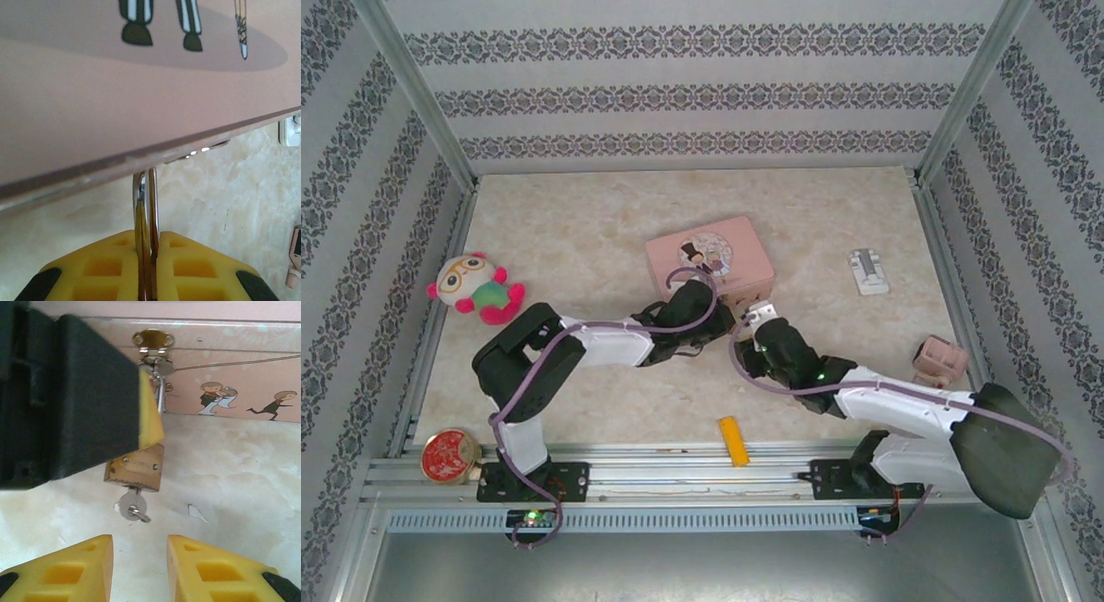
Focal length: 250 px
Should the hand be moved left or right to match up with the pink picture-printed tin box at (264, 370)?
right
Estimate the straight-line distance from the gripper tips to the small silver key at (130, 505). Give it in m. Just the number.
0.034
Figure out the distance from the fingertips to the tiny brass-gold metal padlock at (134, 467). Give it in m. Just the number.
0.042
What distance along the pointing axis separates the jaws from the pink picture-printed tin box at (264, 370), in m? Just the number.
0.081
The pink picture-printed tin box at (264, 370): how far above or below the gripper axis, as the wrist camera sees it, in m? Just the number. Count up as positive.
+0.054
